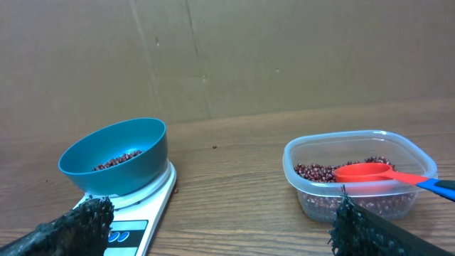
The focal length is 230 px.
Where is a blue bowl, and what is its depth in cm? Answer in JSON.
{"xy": [136, 134], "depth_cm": 44.9}
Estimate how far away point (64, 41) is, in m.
0.62
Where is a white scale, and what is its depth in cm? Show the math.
Position in the image: (139, 206)
Edge pixels: (109, 196), (160, 218)
Size in the image = sqrt((160 - 109)**2 + (218 - 196)**2) = 56 px
Physical size ~ 8.2 cm
Depth = focal length * physical size / size in the image = 230 * 8.2 / 56 = 33.7 cm
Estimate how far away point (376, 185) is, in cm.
23.5
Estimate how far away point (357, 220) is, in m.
0.08
